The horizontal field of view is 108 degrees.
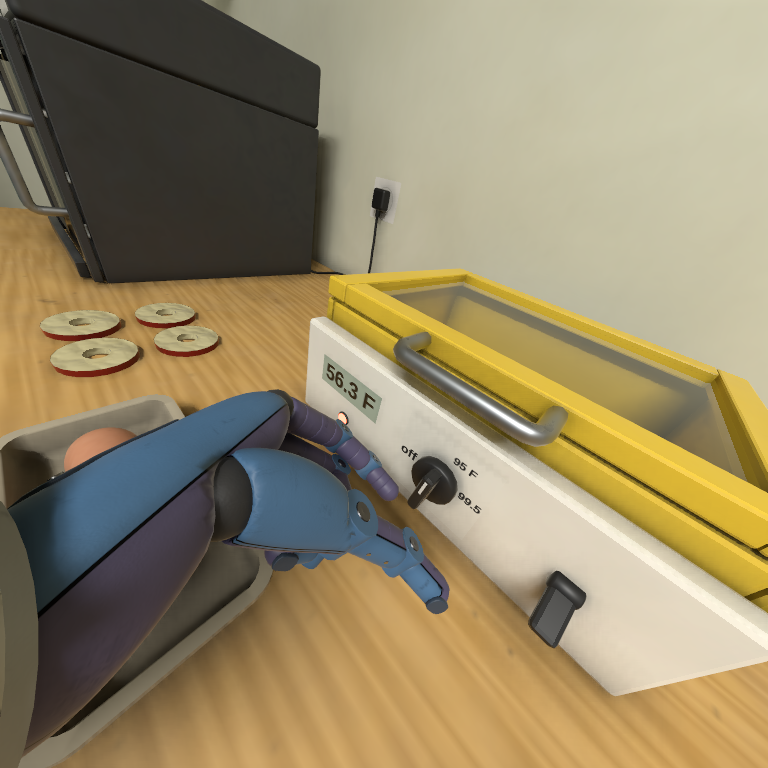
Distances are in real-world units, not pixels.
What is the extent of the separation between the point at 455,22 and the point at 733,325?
23.94 inches

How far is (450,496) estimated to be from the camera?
202 millimetres

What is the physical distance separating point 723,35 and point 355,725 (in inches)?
26.82

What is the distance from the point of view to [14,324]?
0.339m

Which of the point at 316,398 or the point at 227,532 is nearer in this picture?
the point at 227,532

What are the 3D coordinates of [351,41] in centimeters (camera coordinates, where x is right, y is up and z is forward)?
(-6.7, 70.2, 57.1)

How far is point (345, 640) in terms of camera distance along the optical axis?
0.172 meters

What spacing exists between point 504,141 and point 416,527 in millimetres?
581

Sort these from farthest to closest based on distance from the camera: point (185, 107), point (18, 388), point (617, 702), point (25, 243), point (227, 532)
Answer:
point (25, 243) > point (185, 107) > point (18, 388) > point (617, 702) > point (227, 532)

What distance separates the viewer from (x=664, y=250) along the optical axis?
37.0 cm

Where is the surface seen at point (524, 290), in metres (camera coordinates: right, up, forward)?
(0.251, 0.167, 0.497)

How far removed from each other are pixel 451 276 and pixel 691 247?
301mm

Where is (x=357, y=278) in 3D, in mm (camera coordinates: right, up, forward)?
(-26, 104, 274)

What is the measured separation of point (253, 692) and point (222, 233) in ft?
2.149

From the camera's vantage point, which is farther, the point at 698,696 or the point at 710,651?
the point at 698,696

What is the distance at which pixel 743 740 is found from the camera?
174mm

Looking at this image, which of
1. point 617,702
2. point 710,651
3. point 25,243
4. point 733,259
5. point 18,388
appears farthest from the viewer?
point 25,243

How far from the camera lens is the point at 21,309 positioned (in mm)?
365

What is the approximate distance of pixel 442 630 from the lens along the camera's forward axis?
187mm

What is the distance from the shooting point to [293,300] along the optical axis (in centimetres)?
57.4

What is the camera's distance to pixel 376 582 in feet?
0.659

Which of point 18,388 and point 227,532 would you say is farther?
point 18,388

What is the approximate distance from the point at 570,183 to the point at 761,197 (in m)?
0.198
